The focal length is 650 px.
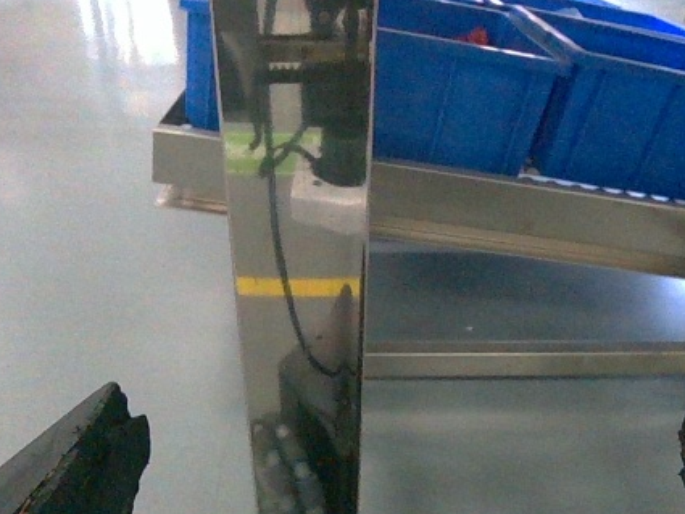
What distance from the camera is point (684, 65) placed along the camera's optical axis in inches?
44.72

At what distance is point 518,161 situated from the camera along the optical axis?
86.6cm

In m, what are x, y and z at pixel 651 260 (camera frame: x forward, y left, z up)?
(0.905, -0.435, -0.004)

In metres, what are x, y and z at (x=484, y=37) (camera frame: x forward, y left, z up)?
(1.049, -0.228, 0.356)

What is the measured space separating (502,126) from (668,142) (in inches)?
9.22

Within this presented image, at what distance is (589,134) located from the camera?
0.852 meters

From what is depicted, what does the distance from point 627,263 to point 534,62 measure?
0.319 m

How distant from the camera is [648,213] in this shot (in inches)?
33.93

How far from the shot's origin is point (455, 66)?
31.31 inches

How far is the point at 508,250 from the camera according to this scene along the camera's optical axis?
883 millimetres

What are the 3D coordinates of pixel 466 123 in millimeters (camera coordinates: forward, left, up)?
(836, -159, 173)

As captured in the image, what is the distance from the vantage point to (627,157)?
0.874 metres

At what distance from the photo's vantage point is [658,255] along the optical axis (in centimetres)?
90.0

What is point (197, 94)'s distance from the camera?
0.824m

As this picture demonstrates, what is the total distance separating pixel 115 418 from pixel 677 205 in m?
0.920

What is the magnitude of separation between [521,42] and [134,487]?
98.3cm
